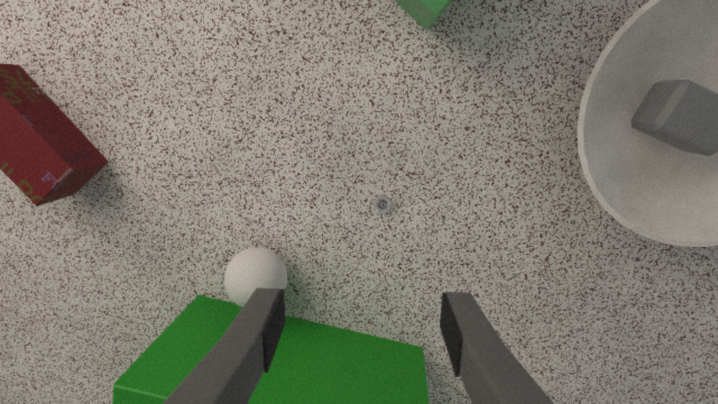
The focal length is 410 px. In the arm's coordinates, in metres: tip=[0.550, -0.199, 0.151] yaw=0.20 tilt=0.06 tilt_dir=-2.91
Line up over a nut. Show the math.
Nut: at (380, 208)
Spot straight below the gripper: (375, 210)
Offset right in the image ≈ 0.004 m
Offset up in the image ≈ 0.003 m
Image right, in the arm's axes = (cos(yaw), sin(yaw)) = (cos(0.20), sin(0.20)) = (0.980, 0.199)
Image up, in the arm's axes = (-sin(yaw), cos(yaw)) = (-0.199, 0.980)
Move = offset right × image right + offset up × image up = 0.004 × (0.980, 0.199) + 0.003 × (-0.199, 0.980) = (0.003, 0.004) m
New position = tip + move = (0.550, -0.199) + (0.003, 0.004) = (0.553, -0.195) m
Distance to move = √(0.003² + 0.004²) = 0.005 m
Lined up before moving (within 0.02 m)? 0.005 < 0.02, so yes
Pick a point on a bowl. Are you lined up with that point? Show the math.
Bowl: at (636, 159)
Spot straight below the gripper: (375, 210)
Offset right in the image ≈ 0.154 m
Offset up in the image ≈ 0.039 m
Image right, in the arm's axes = (cos(yaw), sin(yaw)) = (cos(0.20), sin(0.20)) = (0.980, 0.199)
Image up, in the arm's axes = (-sin(yaw), cos(yaw)) = (-0.199, 0.980)
Move = offset right × image right + offset up × image up = 0.154 × (0.980, 0.199) + 0.039 × (-0.199, 0.980) = (0.143, 0.069) m
New position = tip + move = (0.550, -0.199) + (0.143, 0.069) = (0.693, -0.130) m
Distance to move = √(0.143² + 0.069²) = 0.159 m
Lined up (within 0.02 m)? 0.159 ≥ 0.02, so no
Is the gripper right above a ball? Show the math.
Ball: at (254, 274)
Spot straight below the gripper: (375, 210)
Offset right in the image ≈ -0.071 m
Offset up in the image ≈ -0.032 m
Image right, in the arm's axes = (cos(yaw), sin(yaw)) = (cos(0.20), sin(0.20)) = (0.980, 0.199)
Image up, in the arm's axes = (-sin(yaw), cos(yaw)) = (-0.199, 0.980)
Move = offset right × image right + offset up × image up = -0.071 × (0.980, 0.199) + (-0.032) × (-0.199, 0.980) = (-0.063, -0.045) m
New position = tip + move = (0.550, -0.199) + (-0.063, -0.045) = (0.487, -0.244) m
Distance to move = √((-0.063)² + (-0.045)²) = 0.077 m
Lined up (within 0.02 m)? 0.077 ≥ 0.02, so no
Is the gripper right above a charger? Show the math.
Charger: at (680, 116)
Spot straight below the gripper: (375, 210)
Offset right in the image ≈ 0.155 m
Offset up in the image ≈ 0.066 m
Image right, in the arm's axes = (cos(yaw), sin(yaw)) = (cos(0.20), sin(0.20)) = (0.980, 0.199)
Image up, in the arm's axes = (-sin(yaw), cos(yaw)) = (-0.199, 0.980)
Move = offset right × image right + offset up × image up = 0.155 × (0.980, 0.199) + 0.066 × (-0.199, 0.980) = (0.139, 0.096) m
New position = tip + move = (0.550, -0.199) + (0.139, 0.096) = (0.689, -0.103) m
Distance to move = √(0.139² + 0.096²) = 0.169 m
Lined up (within 0.02 m)? 0.169 ≥ 0.02, so no
